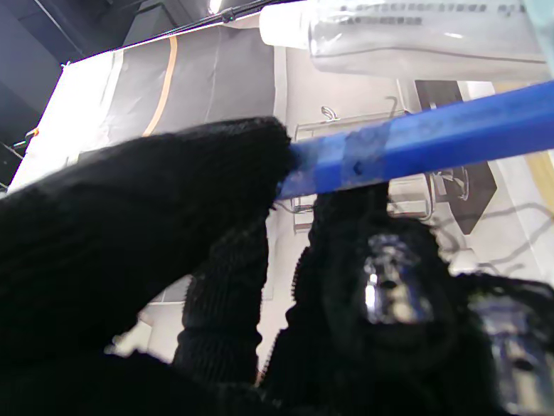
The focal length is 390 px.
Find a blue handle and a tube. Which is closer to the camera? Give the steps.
Blue handle: pixel (476, 124), depth ≈ 8.7 cm
Tube: pixel (421, 23), depth ≈ 12.5 cm
Comparison: 8.7 < 12.5
Closer: blue handle
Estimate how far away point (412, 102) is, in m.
0.712
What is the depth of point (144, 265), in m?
0.061
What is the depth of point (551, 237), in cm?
45.8
